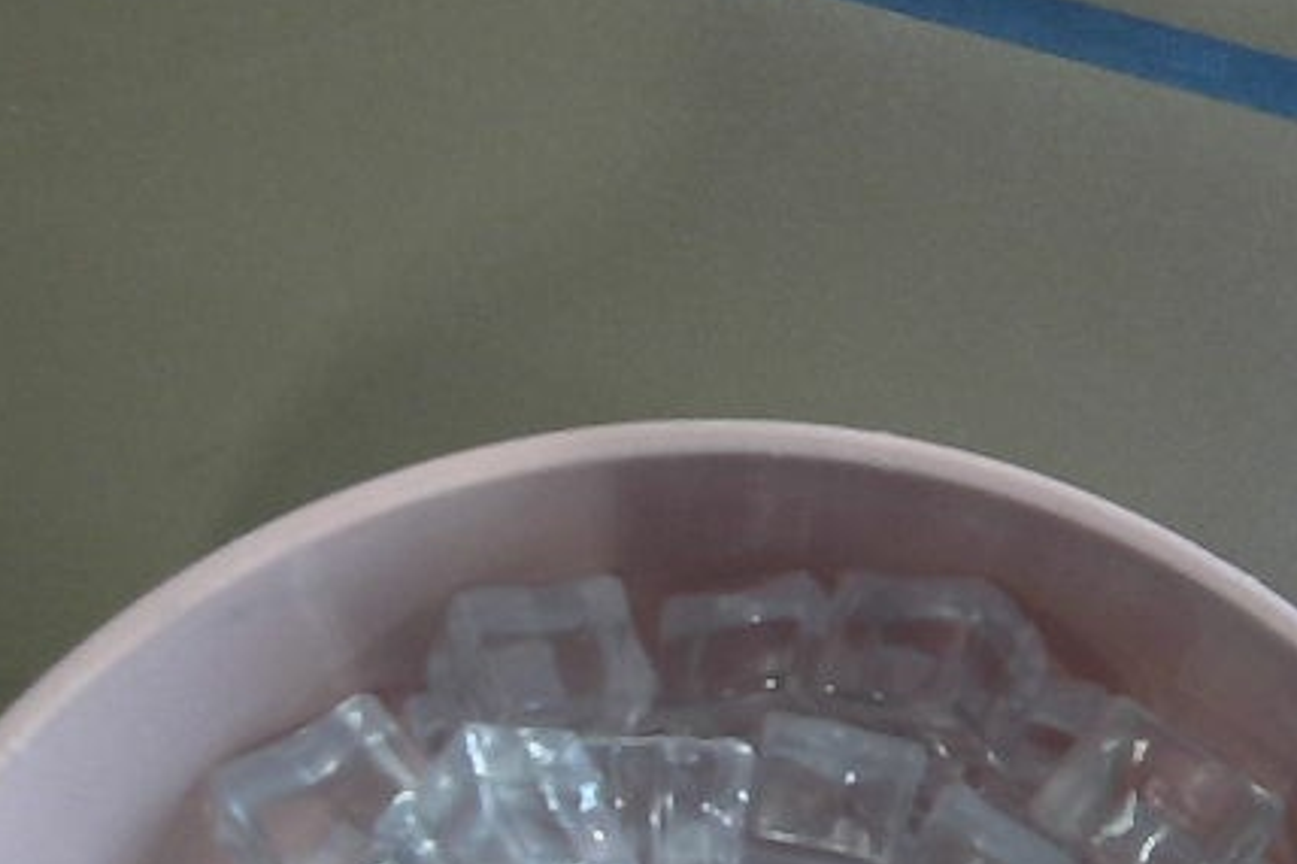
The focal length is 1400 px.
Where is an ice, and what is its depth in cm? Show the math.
Pixel: (301, 801)
Endpoints: (230, 854), (412, 752)
Span in the image = sqrt((412 - 230)^2 + (854 - 752)^2) = 209 px
Real span ≈ 2.7 cm
Depth = focal length * real span / span in the image = 1400 * 2.7 / 209 = 18.1 cm
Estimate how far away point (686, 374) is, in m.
0.241
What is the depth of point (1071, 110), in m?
0.243
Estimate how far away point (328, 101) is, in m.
0.241
